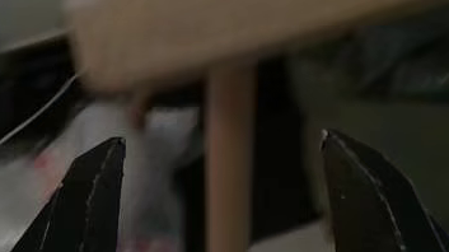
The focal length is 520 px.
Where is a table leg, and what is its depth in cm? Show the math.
Pixel: (228, 215)
Edge pixels: (206, 226), (249, 227)
Span in the image = sqrt((249 - 206)**2 + (227 - 226)**2) = 43 px
True span ~ 4.6 cm
Depth = focal length * true span / span in the image = 520 * 4.6 / 43 = 55.6 cm
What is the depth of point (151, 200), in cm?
93.3
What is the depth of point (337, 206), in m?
0.102
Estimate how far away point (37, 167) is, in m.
0.983
